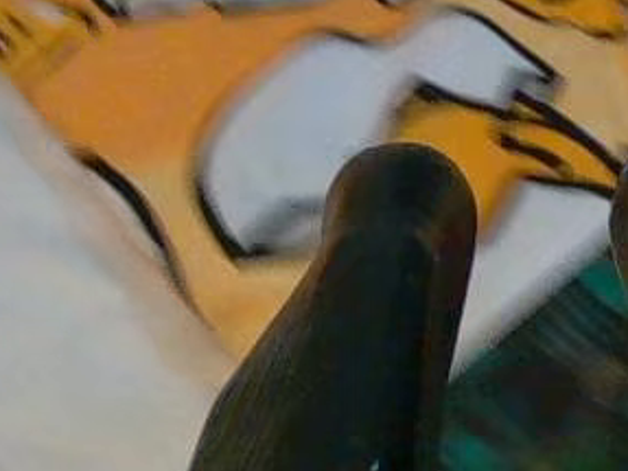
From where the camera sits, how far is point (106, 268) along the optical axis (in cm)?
31.1

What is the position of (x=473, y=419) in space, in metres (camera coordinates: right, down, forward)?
(0.039, 0.045, 0.223)

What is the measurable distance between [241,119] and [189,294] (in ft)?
0.262

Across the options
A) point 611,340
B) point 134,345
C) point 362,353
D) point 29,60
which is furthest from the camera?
point 29,60

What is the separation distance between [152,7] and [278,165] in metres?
0.155

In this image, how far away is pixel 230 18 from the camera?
404 mm

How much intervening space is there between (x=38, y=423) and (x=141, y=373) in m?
0.029

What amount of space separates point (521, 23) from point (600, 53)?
0.042 m

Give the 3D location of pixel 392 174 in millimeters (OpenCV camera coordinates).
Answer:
(8, -7, 96)

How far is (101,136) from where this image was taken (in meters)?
0.348

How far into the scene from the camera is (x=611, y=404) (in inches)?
8.44

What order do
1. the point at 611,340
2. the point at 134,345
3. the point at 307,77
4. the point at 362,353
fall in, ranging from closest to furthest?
the point at 362,353
the point at 611,340
the point at 134,345
the point at 307,77

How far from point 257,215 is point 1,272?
0.291 feet

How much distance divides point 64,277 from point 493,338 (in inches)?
5.80

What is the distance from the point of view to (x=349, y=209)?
0.091 meters

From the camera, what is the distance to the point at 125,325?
0.291m

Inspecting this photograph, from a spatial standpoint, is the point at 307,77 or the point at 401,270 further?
the point at 307,77

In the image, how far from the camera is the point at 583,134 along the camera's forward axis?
29.3 cm

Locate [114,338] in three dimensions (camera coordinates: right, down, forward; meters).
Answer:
(-0.058, 0.030, 0.289)

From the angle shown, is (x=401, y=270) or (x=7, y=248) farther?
(x=7, y=248)

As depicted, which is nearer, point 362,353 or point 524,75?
point 362,353

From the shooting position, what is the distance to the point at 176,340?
11.10 inches

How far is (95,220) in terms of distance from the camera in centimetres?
33.0
